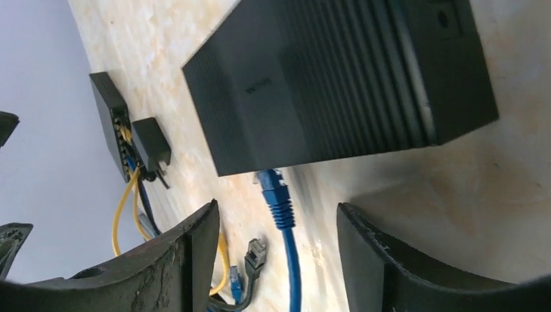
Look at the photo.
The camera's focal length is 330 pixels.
<question>The surface at (x=194, y=134) vs the surface at (x=270, y=249): is the first one nearer the camera?</question>
<answer>no</answer>
<question>Estimate the distance from the camera to the surface at (x=486, y=40). I need it in m. Leave out the unit.</question>
<answer>0.082</answer>
<question>Please tell me the depth of the surface at (x=142, y=157) as seen from the camera. I need it in m. Leave out the unit.</question>
<answer>0.371</answer>
